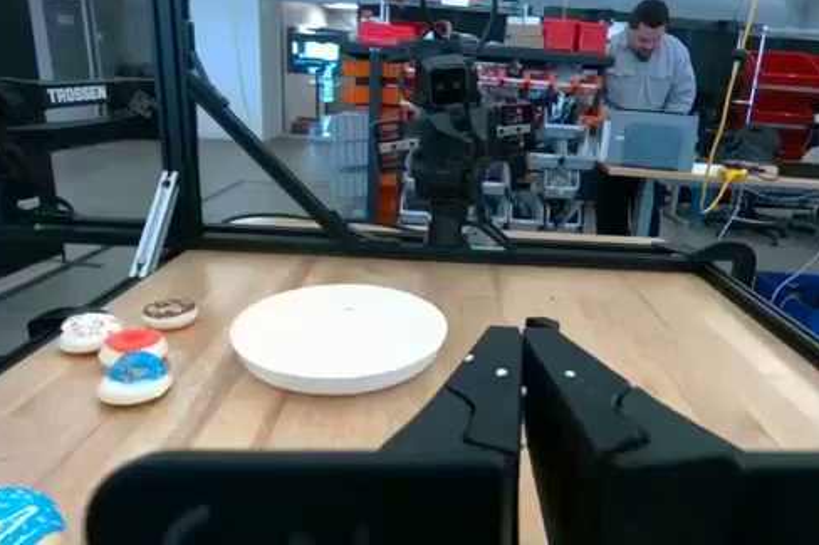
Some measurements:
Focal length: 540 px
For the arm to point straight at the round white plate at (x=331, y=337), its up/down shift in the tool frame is 19.8 centimeters down.
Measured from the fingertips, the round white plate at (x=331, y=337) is 41.5 centimeters away.
